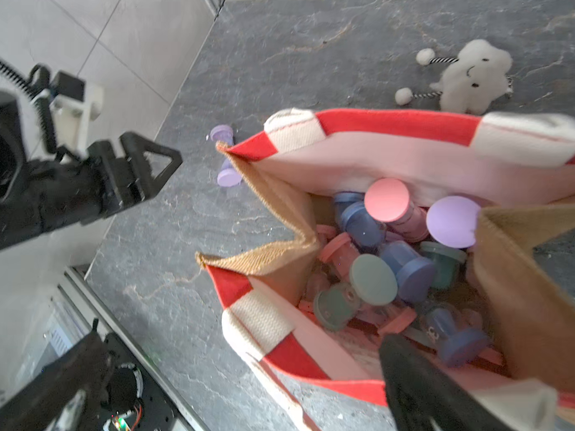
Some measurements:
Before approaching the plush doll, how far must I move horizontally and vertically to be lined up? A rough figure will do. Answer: right by 269 mm, up by 42 mm
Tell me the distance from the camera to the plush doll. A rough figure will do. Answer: 337 mm
